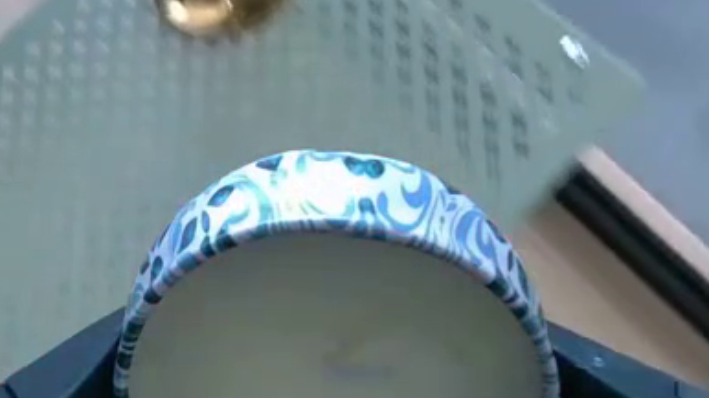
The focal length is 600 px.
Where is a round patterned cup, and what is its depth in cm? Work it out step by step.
Pixel: (338, 389)
Opposite edges: (118, 350), (552, 357)
Span in pixels = sqrt((552 - 118)^2 + (357 - 350)^2) = 434 px
Physical span ≈ 5.6 cm
Depth = focal length * physical span / span in pixels = 600 * 5.6 / 434 = 7.7 cm
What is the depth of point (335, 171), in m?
0.075
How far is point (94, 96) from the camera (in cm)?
27.0
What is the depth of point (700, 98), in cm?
118.8
